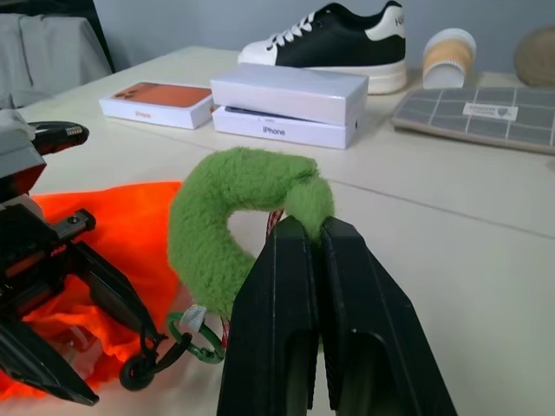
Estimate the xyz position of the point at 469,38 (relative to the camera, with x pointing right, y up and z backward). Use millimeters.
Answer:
(286, 246, -499)

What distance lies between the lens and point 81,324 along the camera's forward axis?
171 mm

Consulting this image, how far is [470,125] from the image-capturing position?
37.4 centimetres

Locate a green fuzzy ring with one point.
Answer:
(217, 217)

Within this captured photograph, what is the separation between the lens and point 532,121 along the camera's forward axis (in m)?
0.362

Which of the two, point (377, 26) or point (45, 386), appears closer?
point (45, 386)

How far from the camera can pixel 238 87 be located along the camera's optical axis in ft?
1.366

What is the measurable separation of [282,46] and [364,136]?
22.3 centimetres

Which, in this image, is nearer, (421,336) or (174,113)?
(421,336)

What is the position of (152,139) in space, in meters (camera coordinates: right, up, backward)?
(-0.159, 0.087, -0.448)

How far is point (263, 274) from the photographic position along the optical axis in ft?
0.236

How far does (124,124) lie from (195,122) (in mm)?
119

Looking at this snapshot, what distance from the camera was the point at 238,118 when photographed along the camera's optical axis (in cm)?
42.2

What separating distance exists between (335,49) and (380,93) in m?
0.090

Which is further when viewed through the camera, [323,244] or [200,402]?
[200,402]

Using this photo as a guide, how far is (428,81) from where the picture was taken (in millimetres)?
478

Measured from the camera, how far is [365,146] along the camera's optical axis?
38.8 cm

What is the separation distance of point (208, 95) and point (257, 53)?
0.122m
